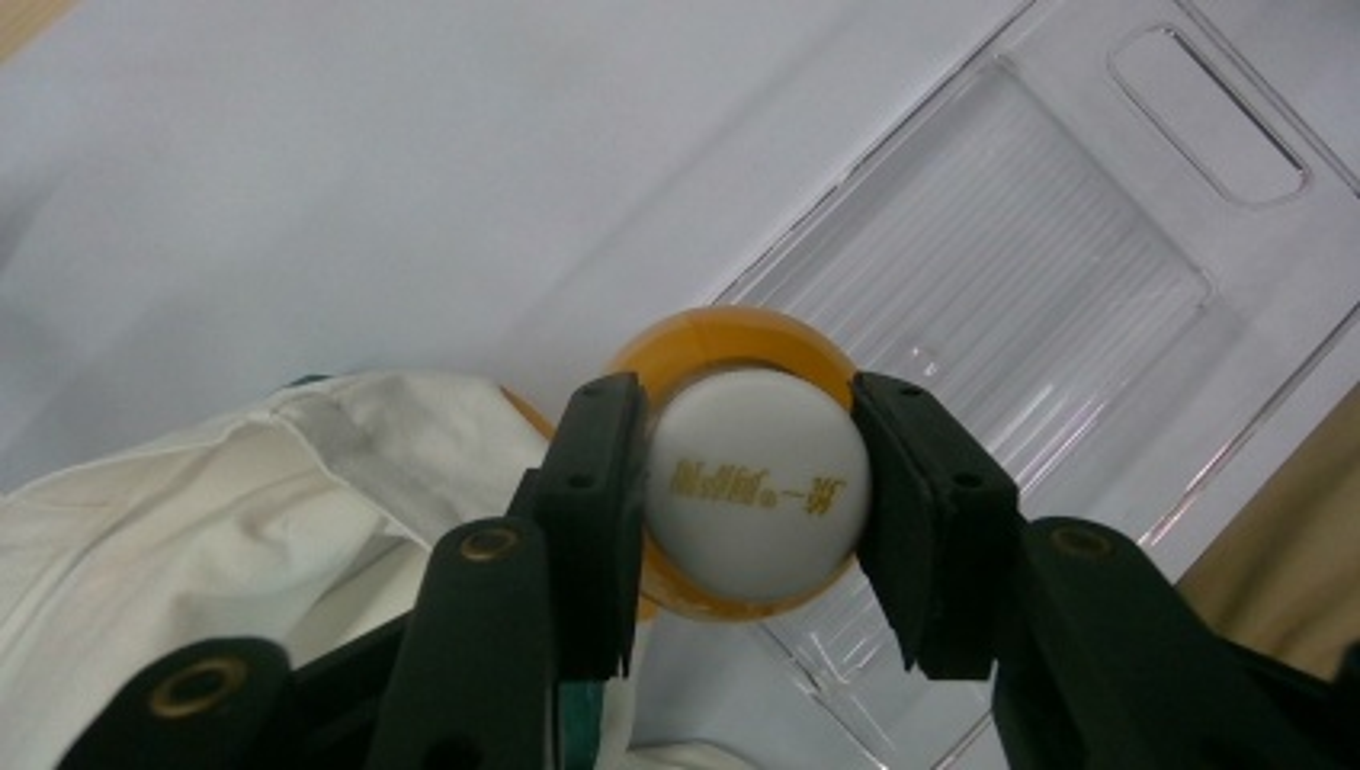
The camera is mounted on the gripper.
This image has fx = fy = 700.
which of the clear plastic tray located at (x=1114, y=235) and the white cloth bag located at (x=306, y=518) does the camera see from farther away the clear plastic tray
